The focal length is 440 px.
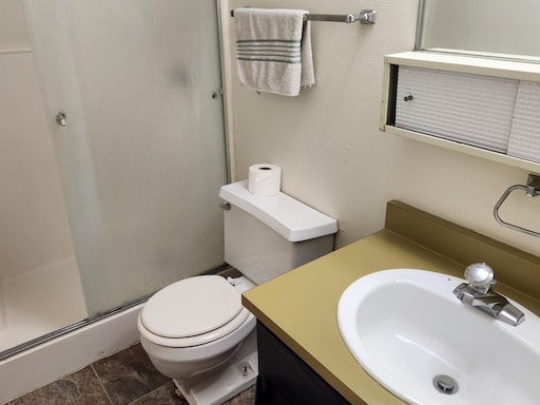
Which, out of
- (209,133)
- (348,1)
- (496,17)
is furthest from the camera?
(209,133)

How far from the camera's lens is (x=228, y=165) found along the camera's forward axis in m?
2.10

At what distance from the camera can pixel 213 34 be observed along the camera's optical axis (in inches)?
72.5

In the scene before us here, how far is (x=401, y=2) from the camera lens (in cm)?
113

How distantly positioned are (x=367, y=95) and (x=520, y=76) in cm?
50

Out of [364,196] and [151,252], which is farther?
[151,252]

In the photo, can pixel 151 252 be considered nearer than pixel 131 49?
No

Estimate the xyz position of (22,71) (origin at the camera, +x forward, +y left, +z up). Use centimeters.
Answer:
(214, 121, 64)

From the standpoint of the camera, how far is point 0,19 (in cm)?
204

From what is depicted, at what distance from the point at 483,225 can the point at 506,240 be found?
67 mm

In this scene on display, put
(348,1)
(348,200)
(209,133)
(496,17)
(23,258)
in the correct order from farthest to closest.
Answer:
(23,258)
(209,133)
(348,200)
(348,1)
(496,17)

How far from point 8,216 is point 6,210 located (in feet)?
0.12

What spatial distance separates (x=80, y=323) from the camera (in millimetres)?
1909

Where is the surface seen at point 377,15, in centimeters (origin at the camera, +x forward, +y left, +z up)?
(120, -30, 53)

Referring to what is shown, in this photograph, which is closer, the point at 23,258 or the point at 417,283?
the point at 417,283

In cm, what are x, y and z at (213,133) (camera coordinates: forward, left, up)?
(200, 26, 32)

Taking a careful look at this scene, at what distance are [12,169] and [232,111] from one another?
1.20 meters

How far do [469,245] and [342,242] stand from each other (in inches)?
20.1

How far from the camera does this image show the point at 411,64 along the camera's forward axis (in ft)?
3.39

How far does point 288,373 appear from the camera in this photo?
1.05 metres

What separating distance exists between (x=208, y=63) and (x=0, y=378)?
1.49 metres

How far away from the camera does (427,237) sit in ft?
4.11

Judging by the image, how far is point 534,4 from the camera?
3.14 feet
